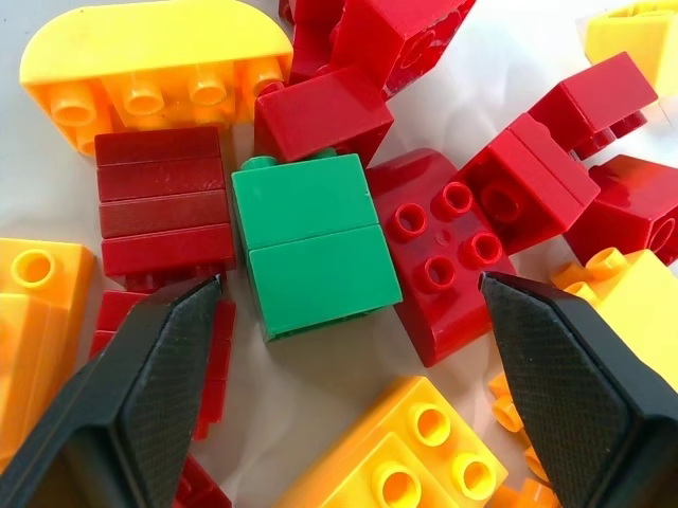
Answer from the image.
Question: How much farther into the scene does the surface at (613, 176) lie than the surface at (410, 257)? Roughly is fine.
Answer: approx. 0.02 metres

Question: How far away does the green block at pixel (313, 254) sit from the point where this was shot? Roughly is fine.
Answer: approx. 0.09 metres

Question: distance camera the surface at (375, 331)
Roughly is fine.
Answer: approx. 0.12 metres

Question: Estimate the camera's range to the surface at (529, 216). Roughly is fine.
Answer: approx. 0.11 metres

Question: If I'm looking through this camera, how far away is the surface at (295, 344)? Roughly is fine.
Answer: approx. 0.11 metres

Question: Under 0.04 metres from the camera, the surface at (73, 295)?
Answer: no

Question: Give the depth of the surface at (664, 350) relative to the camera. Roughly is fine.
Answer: approx. 0.10 metres

